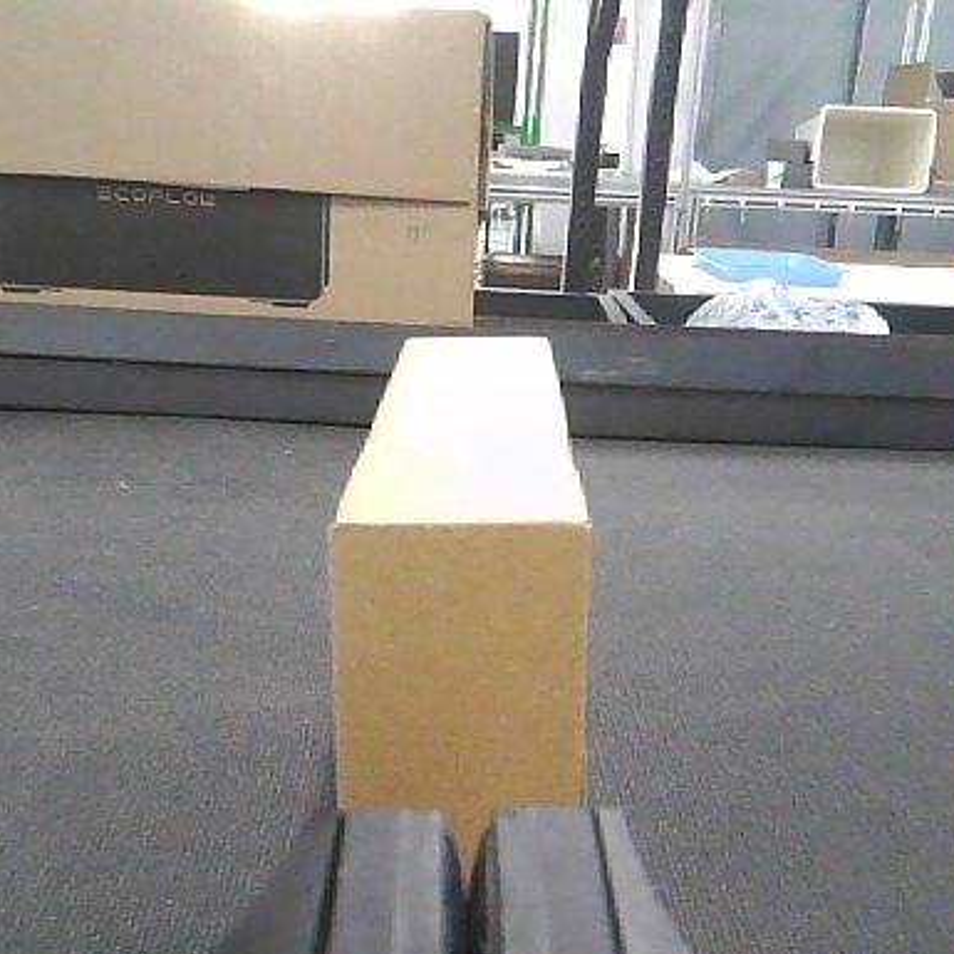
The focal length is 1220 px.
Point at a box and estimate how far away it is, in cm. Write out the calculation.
Location: (457, 595)
Edge pixels: (330, 600), (588, 600)
Apparent size = 588 - 330 = 258 px
Physical size: about 5.3 cm
Depth = focal length * physical size / apparent size = 1220 * 5.3 / 258 = 25.1 cm
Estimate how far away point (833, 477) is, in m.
0.86
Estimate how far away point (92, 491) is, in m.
0.74
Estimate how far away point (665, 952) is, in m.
0.10
